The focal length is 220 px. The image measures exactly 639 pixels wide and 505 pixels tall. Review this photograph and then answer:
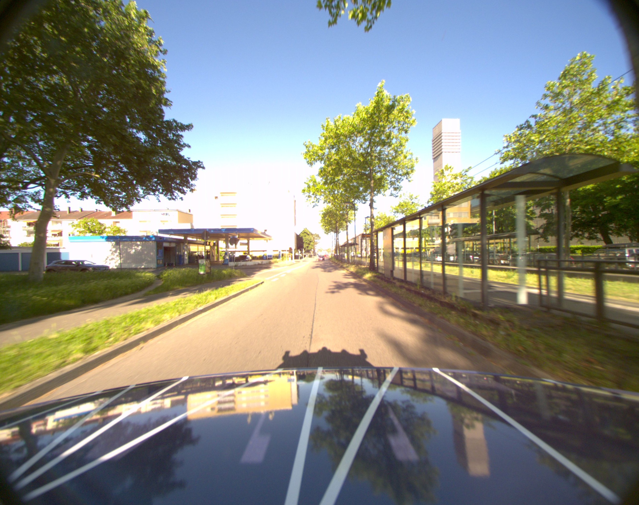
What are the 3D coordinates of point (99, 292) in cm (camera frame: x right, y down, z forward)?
(-753, 127, 763)

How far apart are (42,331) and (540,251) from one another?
7150 cm

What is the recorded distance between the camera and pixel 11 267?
2782cm

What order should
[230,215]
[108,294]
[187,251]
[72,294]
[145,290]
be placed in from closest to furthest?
[72,294] < [108,294] < [145,290] < [187,251] < [230,215]

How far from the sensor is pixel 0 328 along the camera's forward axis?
16.7 feet

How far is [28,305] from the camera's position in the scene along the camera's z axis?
5916 mm

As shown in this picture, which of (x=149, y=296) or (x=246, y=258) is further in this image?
(x=246, y=258)

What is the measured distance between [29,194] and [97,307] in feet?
55.4

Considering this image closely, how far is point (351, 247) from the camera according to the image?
33.2 meters

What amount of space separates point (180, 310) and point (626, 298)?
1321 centimetres

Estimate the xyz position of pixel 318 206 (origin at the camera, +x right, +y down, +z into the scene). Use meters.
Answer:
(-0.21, -5.84, 26.72)

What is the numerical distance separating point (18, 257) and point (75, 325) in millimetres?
38973

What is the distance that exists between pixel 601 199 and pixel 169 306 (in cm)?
3615

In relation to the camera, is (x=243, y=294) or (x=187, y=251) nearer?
(x=243, y=294)

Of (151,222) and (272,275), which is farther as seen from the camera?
(151,222)

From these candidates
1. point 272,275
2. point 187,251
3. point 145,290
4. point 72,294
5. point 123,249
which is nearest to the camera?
point 72,294

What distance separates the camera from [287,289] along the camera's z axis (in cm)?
1115

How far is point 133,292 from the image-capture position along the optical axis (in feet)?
30.2

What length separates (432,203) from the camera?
3066 centimetres

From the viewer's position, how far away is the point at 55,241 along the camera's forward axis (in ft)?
204

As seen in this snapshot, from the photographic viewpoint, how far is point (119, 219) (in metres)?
63.1

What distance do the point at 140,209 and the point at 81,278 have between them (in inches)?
2508

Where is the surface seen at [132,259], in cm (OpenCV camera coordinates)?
(-2359, 51, 2815)
